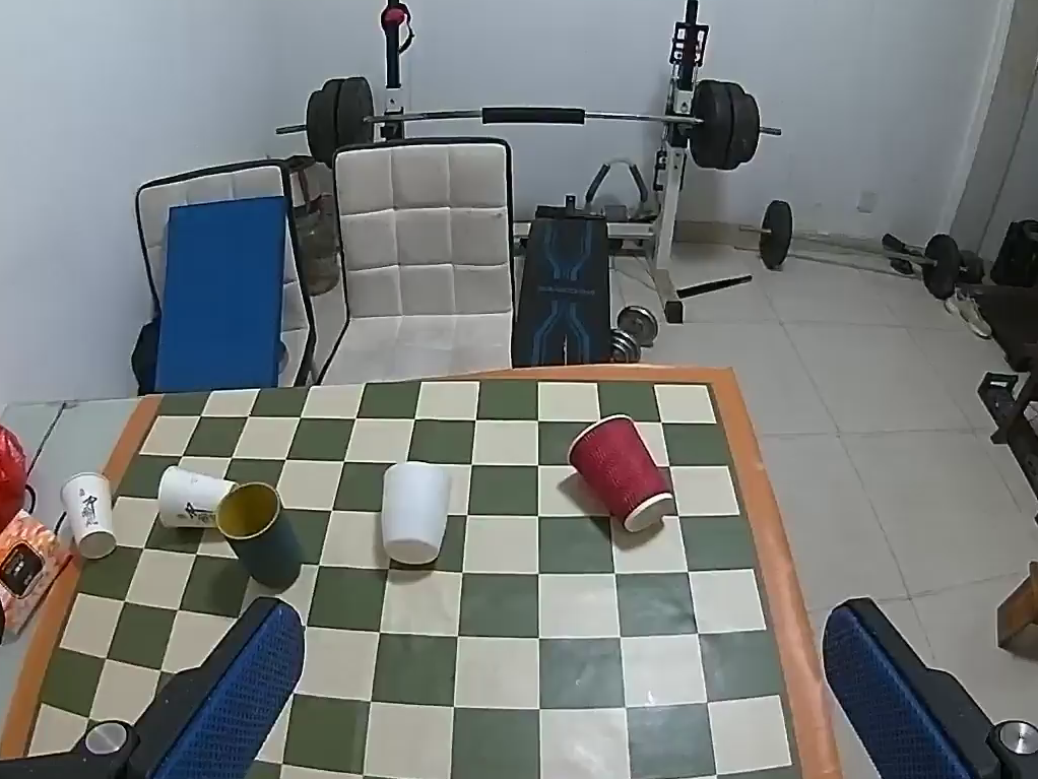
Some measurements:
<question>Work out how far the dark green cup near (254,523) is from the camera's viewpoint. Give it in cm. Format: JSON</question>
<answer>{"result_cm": 58}</answer>
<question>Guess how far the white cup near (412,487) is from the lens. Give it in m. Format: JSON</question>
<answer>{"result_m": 0.63}</answer>
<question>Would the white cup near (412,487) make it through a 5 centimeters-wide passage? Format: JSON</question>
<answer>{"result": false}</answer>
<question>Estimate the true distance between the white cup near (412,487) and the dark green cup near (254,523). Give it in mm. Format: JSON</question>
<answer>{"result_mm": 174}</answer>
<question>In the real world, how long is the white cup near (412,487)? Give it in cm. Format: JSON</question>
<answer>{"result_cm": 11}</answer>
